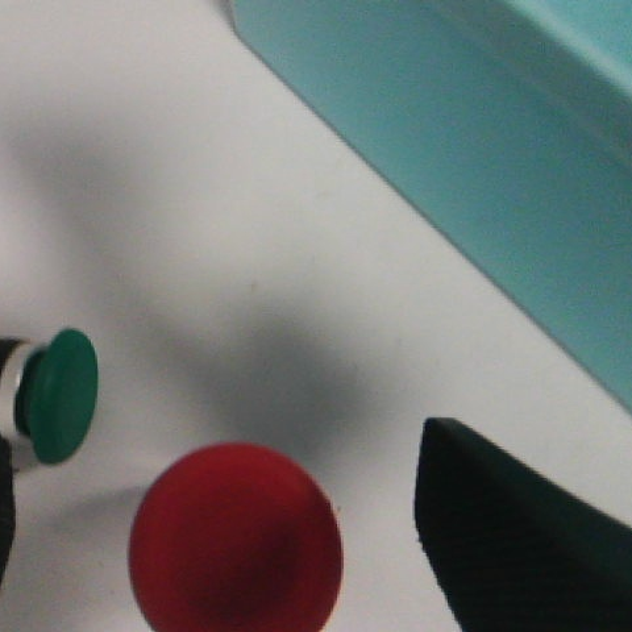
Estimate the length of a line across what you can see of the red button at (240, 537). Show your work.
Physical size ~ 3.9 cm
Edge pixels: (131, 537), (339, 537)
Apparent size = 339 - 131 = 208 px
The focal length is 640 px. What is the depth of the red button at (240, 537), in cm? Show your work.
Distance = focal length * physical size / apparent size = 640 * 3.9 / 208 = 12.0 cm
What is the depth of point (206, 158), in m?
0.23
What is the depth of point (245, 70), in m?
0.24
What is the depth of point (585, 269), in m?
0.16
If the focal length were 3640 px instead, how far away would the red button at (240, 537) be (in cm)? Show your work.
Distance = focal length * physical size / apparent size = 3640 * 3.9 / 208 = 68.2 cm
